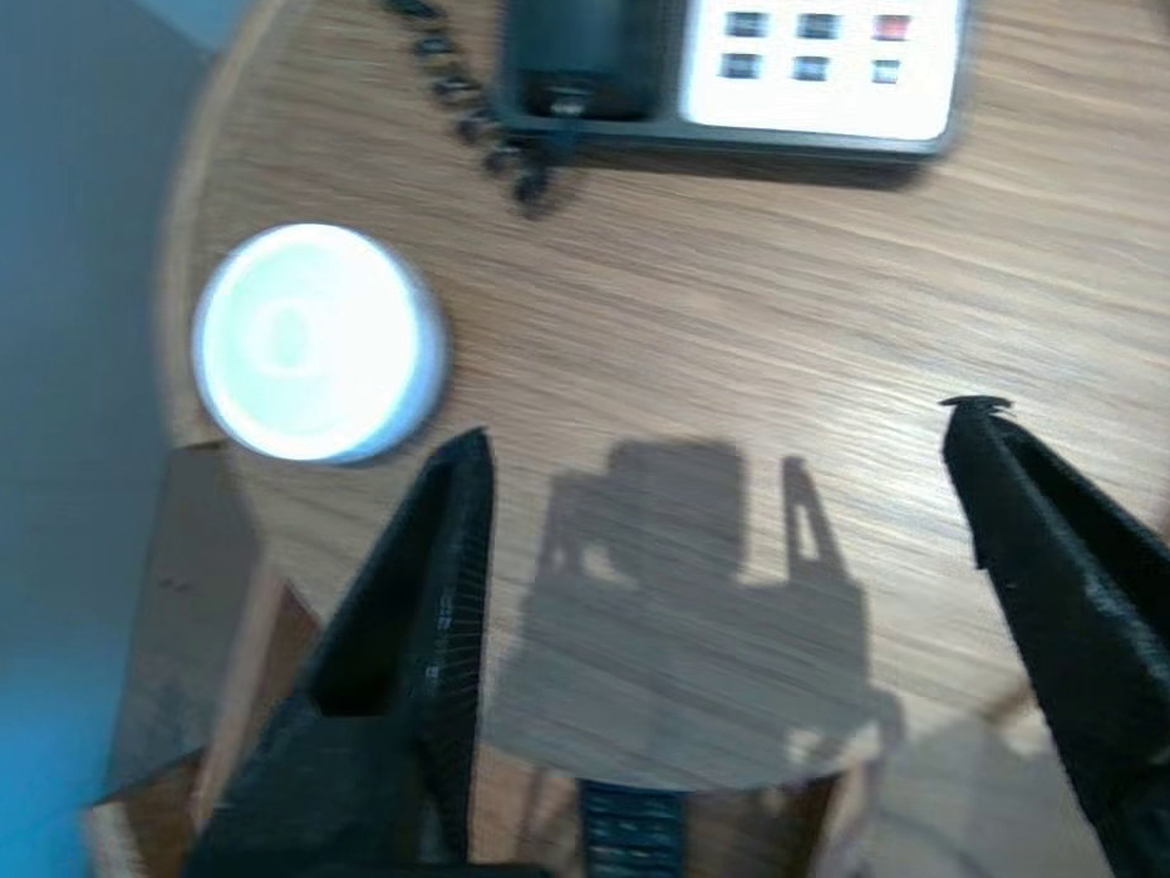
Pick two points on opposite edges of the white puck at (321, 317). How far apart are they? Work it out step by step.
Physical span ≈ 8.2 cm
Opposite edges: (312, 462), (328, 224)
Apparent span = √((328 − 312)² + (462 − 224)²) = 239 px
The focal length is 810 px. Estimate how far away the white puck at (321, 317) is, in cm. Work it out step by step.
Distance = focal length × physical span / apparent span = 810 × 8.2 / 239 = 27.8 cm
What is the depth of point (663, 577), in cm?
30.3
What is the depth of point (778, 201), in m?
0.298
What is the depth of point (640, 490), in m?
0.305
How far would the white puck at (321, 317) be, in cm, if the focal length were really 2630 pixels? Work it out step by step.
Distance = focal length × physical span / apparent span = 2630 × 8.2 / 239 = 90.2 cm
